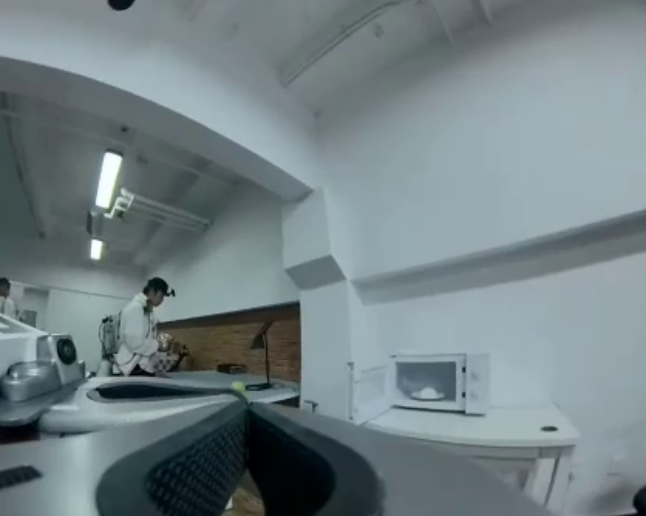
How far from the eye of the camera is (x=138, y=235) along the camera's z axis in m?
3.761

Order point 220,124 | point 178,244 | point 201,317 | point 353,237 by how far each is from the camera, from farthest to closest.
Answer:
point 178,244, point 201,317, point 353,237, point 220,124

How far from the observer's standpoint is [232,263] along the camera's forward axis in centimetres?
256.8

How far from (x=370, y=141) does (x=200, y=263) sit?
8.831ft

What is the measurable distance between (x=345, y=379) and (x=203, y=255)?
2.682 meters

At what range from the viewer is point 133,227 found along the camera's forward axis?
3.479 metres

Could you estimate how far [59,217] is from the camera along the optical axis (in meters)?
2.779

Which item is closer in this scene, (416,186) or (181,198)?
(416,186)

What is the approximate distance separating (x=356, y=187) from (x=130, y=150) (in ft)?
7.768

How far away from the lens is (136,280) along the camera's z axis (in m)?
4.664

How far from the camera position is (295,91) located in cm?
198.3

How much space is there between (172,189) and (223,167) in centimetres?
101.8

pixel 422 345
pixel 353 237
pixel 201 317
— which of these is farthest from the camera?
pixel 201 317

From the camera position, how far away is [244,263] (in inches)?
95.06

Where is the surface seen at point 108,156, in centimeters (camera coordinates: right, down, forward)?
(-208.4, -115.7, 168.9)

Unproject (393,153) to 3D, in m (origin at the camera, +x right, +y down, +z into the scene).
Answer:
(0.504, -0.718, 1.628)

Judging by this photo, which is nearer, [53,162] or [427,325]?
[427,325]

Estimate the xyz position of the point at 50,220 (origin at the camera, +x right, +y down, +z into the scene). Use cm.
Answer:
(-542.2, -106.3, 274.6)

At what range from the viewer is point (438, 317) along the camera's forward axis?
1.351 m

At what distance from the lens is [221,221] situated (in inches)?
117.19

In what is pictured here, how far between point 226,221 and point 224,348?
5.402 feet

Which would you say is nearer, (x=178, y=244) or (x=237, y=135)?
(x=237, y=135)

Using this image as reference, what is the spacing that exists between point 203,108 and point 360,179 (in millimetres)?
1141
